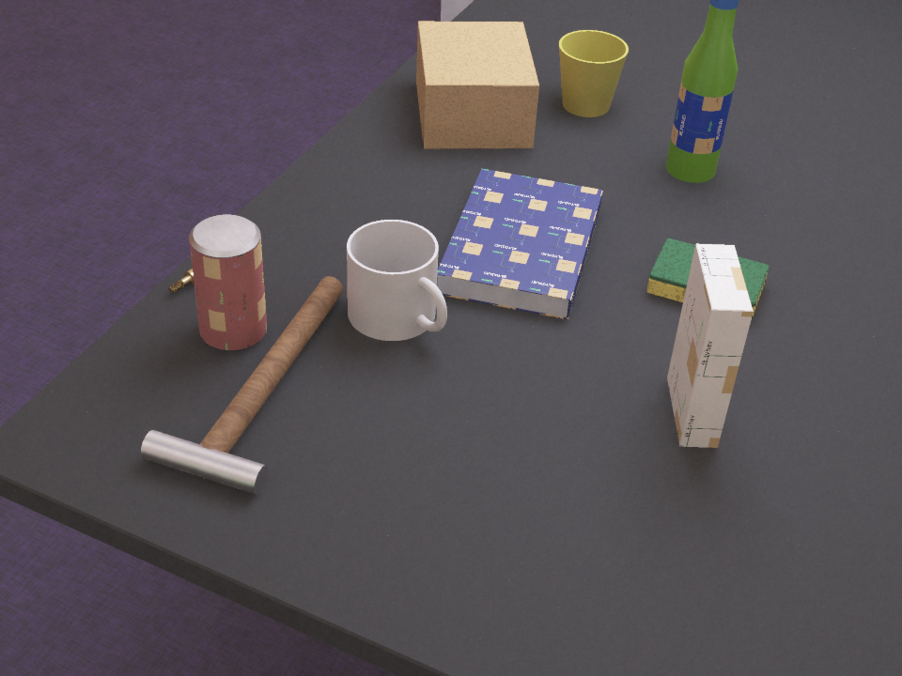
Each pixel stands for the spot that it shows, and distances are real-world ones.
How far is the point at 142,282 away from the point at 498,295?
1253mm

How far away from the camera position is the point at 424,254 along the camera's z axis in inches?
49.88

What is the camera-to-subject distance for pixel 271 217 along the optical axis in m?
1.396

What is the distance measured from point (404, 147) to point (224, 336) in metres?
0.419

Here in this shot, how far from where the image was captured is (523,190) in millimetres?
1412

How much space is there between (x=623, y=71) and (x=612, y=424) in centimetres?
68.2

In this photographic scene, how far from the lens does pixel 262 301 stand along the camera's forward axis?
121.1cm

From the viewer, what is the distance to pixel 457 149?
1.519m

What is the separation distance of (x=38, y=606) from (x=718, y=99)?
46.16 inches

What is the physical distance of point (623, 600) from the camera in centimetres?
101.6

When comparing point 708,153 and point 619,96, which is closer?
point 708,153

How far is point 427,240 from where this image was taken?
4.107ft

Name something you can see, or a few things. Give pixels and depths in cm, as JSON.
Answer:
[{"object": "bolt", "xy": [182, 282], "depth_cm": 128.6}, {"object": "can", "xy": [228, 282], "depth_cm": 116.3}]

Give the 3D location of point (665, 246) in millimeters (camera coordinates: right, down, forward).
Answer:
(230, -98, 1344)

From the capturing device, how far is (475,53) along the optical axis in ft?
4.993

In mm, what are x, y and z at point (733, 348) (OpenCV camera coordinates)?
(242, 9, 1073)

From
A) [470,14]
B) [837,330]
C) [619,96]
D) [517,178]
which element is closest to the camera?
[837,330]

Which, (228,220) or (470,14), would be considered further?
(470,14)
